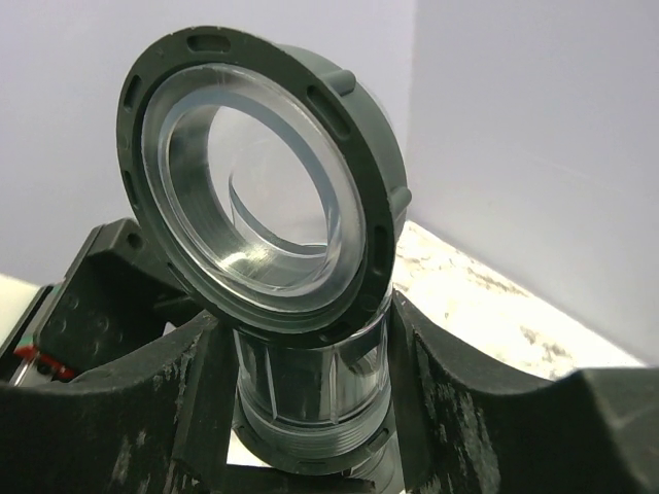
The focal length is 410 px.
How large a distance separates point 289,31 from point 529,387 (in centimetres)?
62.8

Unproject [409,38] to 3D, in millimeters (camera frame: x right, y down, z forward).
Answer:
(139, -381, 725)

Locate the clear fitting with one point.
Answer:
[309,396]

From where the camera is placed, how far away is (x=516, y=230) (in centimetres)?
71.9

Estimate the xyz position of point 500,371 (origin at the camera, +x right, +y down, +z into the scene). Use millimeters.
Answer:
(32, 23, 77)

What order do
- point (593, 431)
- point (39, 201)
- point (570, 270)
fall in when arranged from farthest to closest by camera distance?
point (570, 270) > point (39, 201) > point (593, 431)

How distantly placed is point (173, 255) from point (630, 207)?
0.65m

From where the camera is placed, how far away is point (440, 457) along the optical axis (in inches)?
3.03

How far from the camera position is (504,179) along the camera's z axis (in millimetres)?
703

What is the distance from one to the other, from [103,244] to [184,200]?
78mm

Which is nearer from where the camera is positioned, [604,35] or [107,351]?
[107,351]

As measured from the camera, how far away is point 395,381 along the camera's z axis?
0.12 m

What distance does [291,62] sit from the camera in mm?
69

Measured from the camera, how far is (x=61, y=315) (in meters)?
0.14

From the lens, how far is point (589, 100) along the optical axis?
550 mm

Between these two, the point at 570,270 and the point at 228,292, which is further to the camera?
the point at 570,270

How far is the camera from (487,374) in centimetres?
7.5

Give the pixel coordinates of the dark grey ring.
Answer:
(376, 207)

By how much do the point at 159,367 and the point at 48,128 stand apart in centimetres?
51.3
